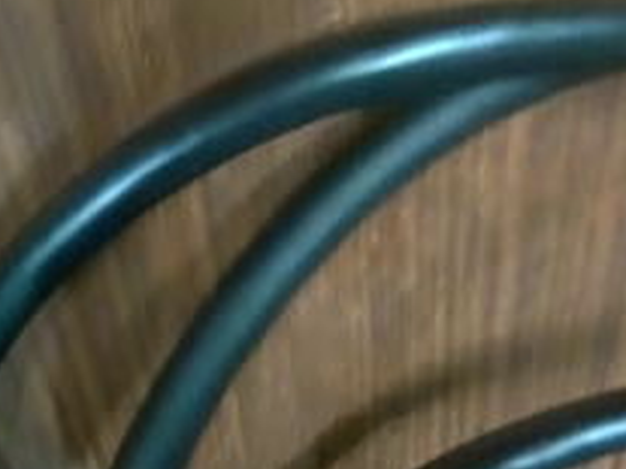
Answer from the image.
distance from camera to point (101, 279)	8.6 centimeters
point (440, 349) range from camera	11.1 centimeters
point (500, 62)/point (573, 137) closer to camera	Point (500, 62)
